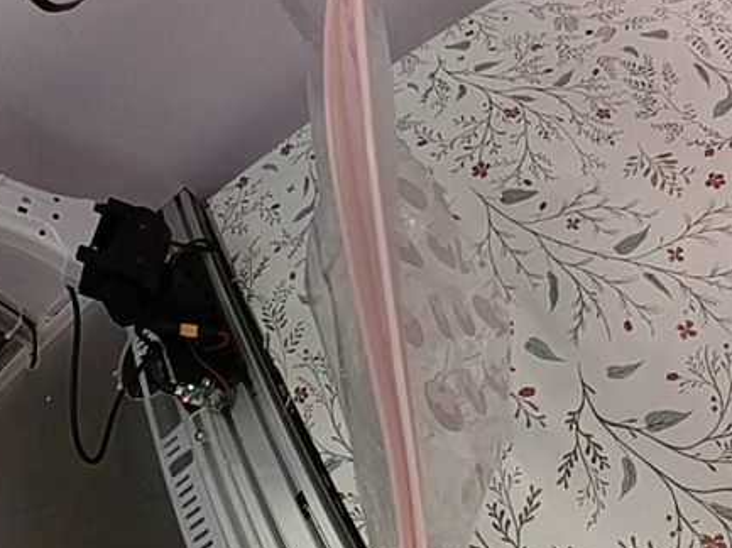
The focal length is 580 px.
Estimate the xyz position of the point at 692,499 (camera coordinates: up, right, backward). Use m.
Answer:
(-0.137, 0.195, -0.290)

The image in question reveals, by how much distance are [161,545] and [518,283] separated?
370mm

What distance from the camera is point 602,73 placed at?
0.511m

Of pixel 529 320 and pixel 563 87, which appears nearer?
pixel 529 320

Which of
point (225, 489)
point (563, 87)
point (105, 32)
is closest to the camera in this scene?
point (225, 489)

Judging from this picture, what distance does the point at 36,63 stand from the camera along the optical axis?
54.0 cm

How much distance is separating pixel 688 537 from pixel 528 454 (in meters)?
0.119

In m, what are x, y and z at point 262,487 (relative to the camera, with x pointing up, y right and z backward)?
(-0.167, -0.083, -0.428)

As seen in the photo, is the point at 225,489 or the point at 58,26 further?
the point at 58,26

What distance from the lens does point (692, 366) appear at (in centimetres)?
33.4

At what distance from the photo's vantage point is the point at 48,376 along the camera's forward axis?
638mm

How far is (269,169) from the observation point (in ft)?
2.129

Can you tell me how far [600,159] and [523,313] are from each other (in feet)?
0.520

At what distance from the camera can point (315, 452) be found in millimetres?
428

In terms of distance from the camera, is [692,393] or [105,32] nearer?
[692,393]

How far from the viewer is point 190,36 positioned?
0.601 metres

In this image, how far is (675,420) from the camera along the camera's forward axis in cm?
32.1

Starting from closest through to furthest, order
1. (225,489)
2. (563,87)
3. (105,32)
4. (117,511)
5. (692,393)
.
1. (692,393)
2. (225,489)
3. (117,511)
4. (563,87)
5. (105,32)

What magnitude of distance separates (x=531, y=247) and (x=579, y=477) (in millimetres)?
185

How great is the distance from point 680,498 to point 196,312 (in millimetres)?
425

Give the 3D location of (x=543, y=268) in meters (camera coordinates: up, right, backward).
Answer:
(0.005, 0.135, -0.426)

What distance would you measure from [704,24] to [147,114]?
62.9cm

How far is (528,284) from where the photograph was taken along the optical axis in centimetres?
42.4
